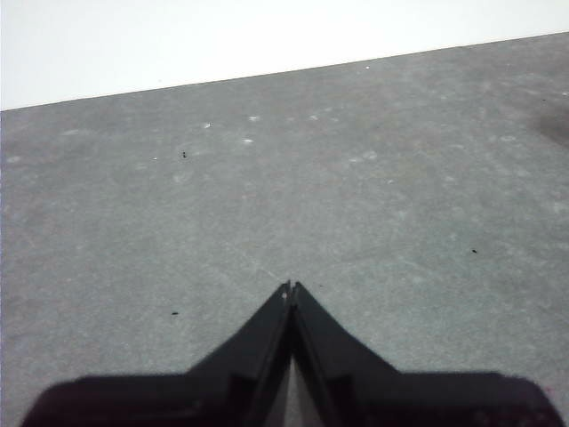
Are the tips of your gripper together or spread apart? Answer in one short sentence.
The tips of your gripper are together.
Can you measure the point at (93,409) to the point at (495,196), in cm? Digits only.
37.1
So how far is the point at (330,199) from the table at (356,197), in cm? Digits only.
2.4
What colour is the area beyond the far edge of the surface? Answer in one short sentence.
The area beyond the far edge is white.
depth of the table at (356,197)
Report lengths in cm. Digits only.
37.5
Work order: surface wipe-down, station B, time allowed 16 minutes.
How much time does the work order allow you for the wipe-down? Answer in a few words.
16 minutes
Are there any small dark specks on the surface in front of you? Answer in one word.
Yes
